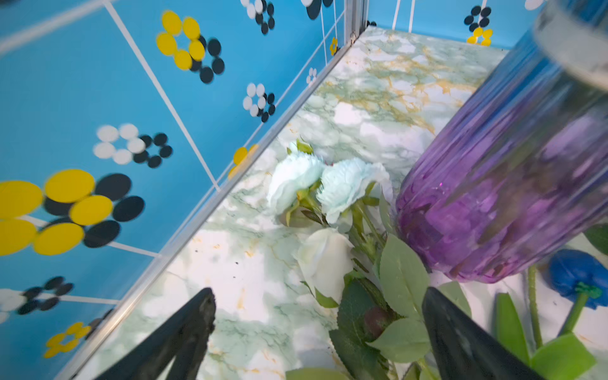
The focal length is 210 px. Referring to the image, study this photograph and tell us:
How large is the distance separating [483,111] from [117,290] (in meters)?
0.368

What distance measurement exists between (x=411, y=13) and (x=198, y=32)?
0.408 metres

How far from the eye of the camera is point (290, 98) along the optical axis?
1.284 ft

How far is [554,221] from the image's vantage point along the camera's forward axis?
0.357 ft

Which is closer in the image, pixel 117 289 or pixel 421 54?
pixel 117 289

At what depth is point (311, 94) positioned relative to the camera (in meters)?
0.342

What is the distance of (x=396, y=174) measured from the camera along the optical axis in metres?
0.251

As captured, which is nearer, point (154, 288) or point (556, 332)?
point (556, 332)

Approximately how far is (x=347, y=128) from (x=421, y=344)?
231 millimetres

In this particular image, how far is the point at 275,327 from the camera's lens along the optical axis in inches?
7.25

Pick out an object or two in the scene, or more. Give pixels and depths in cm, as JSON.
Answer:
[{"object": "purple vase", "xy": [493, 197], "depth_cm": 12.0}]

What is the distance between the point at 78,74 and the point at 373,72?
13.99 inches

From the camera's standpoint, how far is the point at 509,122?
0.099 m

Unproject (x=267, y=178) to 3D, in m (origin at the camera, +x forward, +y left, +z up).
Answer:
(0.269, 0.059, 0.000)

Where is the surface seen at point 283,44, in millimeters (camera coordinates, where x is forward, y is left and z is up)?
(328, 48, 193)

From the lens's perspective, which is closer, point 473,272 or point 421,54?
point 473,272

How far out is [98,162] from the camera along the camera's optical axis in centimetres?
18.7

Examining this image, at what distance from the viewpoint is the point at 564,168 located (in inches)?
3.64
